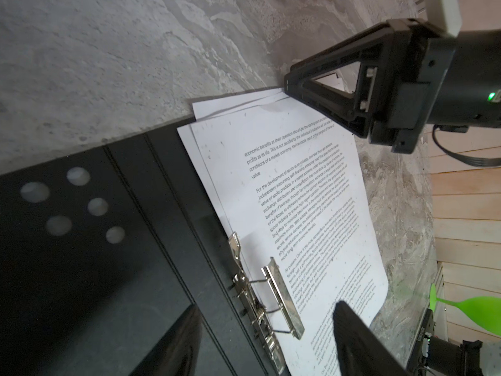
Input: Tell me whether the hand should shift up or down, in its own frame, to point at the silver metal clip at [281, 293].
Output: Move the gripper down.
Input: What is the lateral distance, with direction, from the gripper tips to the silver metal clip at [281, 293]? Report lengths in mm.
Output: From here, 13 millimetres to the right.
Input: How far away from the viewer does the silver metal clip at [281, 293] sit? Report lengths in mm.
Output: 163 millimetres from the camera.
